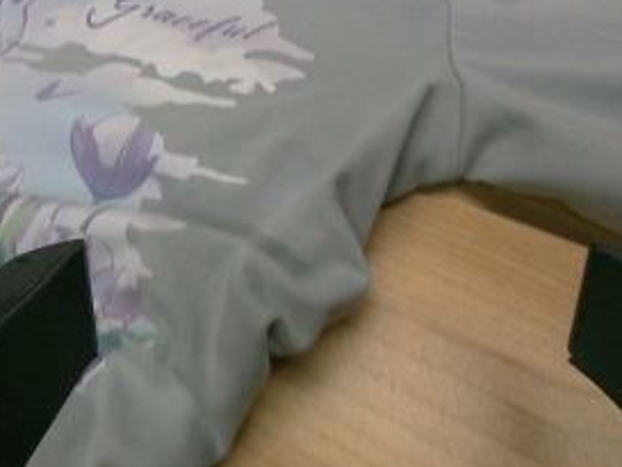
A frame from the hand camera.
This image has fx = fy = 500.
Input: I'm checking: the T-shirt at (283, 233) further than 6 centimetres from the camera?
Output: Yep.
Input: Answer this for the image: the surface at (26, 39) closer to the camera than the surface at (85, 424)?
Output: Nope.
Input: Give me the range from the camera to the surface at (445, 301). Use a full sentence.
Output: In camera coordinates, the surface at (445, 301) has a depth of 14.1 centimetres.
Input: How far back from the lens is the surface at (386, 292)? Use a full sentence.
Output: The range from the camera to the surface at (386, 292) is 14.5 centimetres.
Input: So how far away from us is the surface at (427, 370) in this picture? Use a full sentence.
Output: The surface at (427, 370) has a depth from the camera of 13.4 centimetres.
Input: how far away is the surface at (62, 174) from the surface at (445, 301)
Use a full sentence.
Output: Measured in 3D, the distance from the surface at (445, 301) to the surface at (62, 174) is 13.2 centimetres.
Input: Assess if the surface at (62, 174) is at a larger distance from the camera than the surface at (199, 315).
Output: Yep.
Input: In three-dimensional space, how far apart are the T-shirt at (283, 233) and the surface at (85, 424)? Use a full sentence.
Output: The distance of the T-shirt at (283, 233) from the surface at (85, 424) is about 7.4 centimetres.
